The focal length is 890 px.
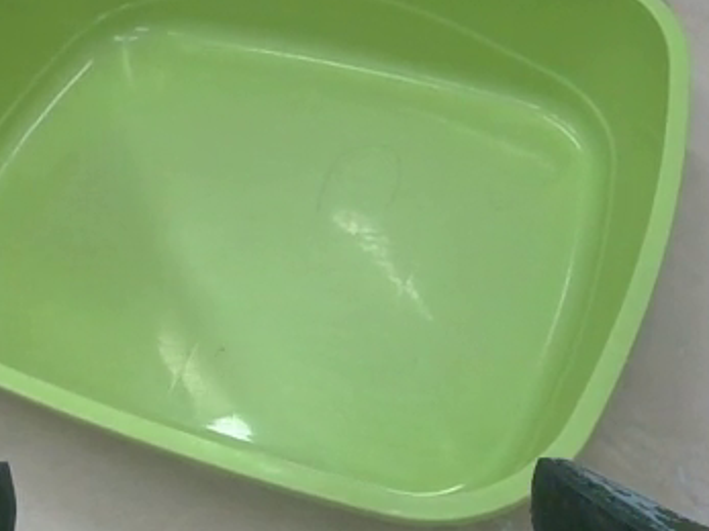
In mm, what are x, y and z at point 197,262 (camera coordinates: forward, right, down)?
(437, -79, -2)

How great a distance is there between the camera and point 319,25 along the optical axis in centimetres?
49.2

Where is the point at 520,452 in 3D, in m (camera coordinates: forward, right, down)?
(0.367, 0.066, 0.076)

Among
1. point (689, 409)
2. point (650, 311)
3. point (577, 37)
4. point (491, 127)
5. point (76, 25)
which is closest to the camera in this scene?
point (689, 409)

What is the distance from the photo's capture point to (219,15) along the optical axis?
1.672 ft

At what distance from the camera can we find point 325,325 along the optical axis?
16.25 inches

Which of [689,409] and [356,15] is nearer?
[689,409]

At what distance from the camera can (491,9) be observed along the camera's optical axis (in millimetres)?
449

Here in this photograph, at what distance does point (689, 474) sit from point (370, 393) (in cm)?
13.3

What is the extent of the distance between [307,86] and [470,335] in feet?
0.579

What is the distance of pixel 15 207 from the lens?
0.463 metres

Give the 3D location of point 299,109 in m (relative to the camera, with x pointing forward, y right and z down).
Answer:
(0.485, -0.031, -0.086)

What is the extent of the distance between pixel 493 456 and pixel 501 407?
0.022 m

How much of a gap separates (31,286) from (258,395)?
0.134m

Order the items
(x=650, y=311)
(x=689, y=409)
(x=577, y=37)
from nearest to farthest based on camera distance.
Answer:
(x=689, y=409)
(x=650, y=311)
(x=577, y=37)

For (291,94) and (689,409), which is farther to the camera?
(291,94)

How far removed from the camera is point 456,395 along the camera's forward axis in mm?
390

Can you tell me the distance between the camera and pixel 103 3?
1.669 feet

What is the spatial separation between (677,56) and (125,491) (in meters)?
0.298

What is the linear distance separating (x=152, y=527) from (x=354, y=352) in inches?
4.58

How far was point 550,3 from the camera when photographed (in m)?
0.432

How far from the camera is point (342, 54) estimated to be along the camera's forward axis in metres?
0.496

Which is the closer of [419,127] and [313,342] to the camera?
[313,342]
